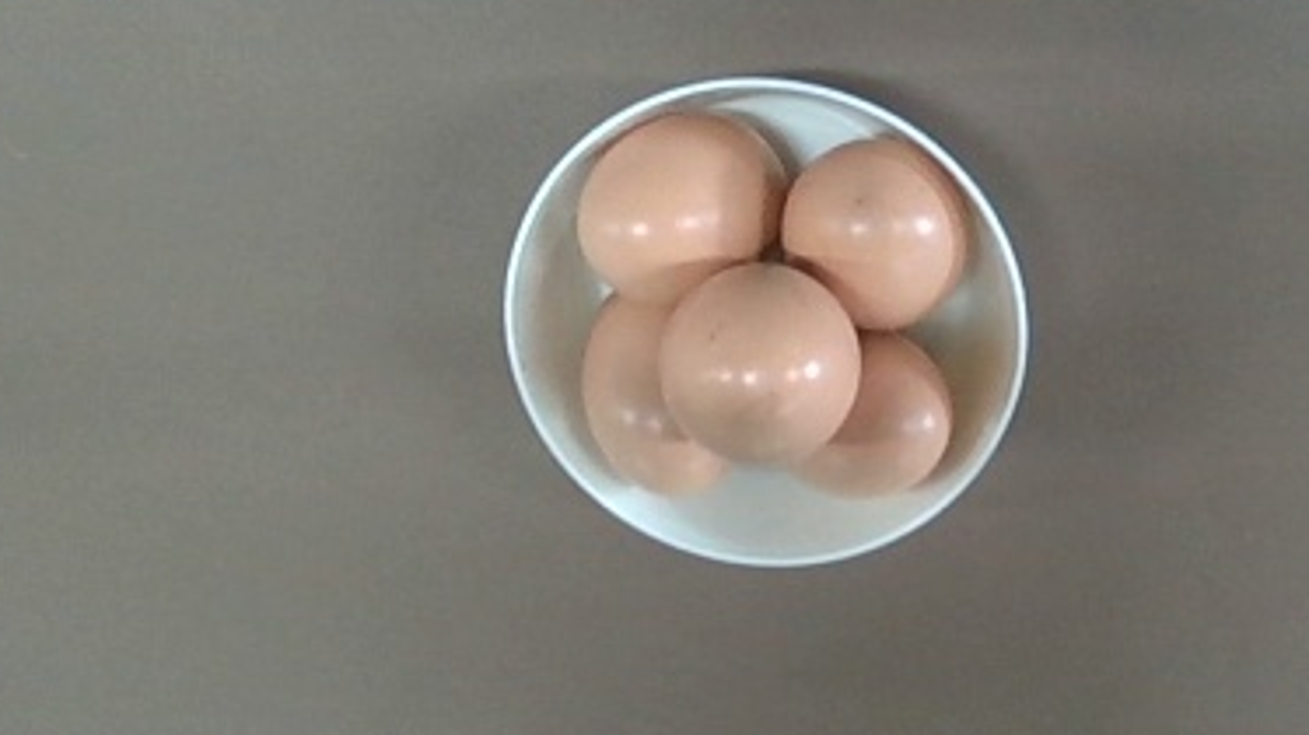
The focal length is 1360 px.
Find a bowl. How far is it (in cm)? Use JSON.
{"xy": [551, 253], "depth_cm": 31.8}
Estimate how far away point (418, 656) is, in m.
0.403
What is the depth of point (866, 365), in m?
0.316
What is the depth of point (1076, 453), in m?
0.365
